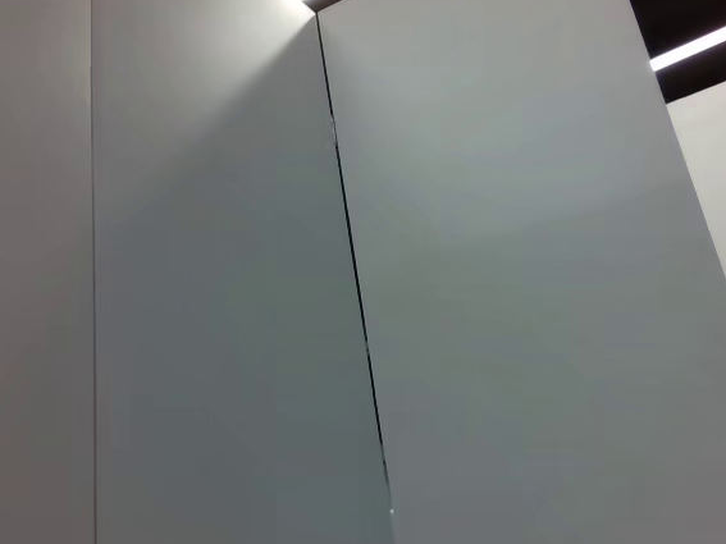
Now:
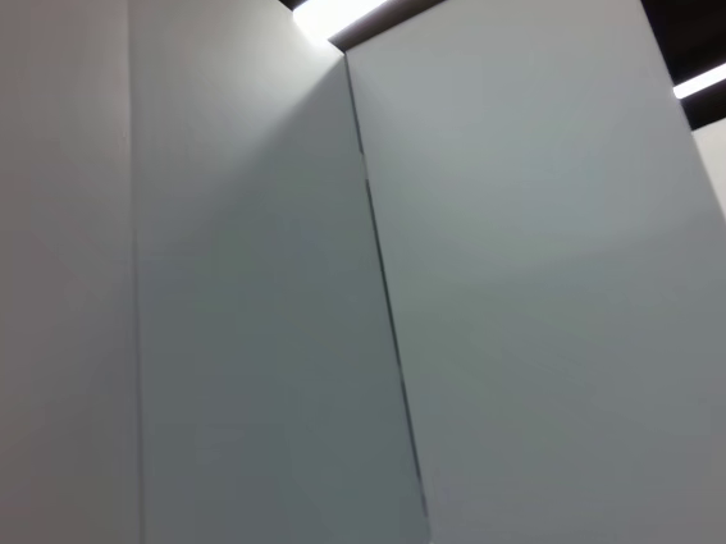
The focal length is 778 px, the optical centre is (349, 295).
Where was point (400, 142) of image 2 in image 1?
[370, 106]
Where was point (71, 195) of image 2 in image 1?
[24, 149]
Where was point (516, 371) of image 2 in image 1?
[481, 341]
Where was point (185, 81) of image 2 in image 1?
[147, 34]
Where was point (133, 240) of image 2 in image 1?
[90, 198]
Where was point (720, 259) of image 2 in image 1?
[686, 231]
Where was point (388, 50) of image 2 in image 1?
[361, 11]
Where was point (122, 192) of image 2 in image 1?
[79, 148]
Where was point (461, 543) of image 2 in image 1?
[422, 510]
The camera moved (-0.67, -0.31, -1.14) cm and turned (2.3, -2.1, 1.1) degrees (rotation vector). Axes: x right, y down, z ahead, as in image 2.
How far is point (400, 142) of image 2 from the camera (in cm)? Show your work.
Match in image 1: (370, 106)
Lens distortion: small
Corrected for the turn = (370, 106) rotated by (-2.3, 2.1, -1.1) degrees = (395, 138)
Parallax in x = 395 - 400 = -5 px, too small to triangulate
Depth by eye ≈ 109.1 cm
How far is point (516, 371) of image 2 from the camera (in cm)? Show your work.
Match in image 1: (481, 341)
Lens distortion: small
Corrected for the turn = (481, 341) rotated by (-2.3, 2.1, -1.1) degrees = (512, 370)
Parallax in x = 512 - 516 = -4 px, too small to triangulate
Depth by eye ≈ 89.4 cm
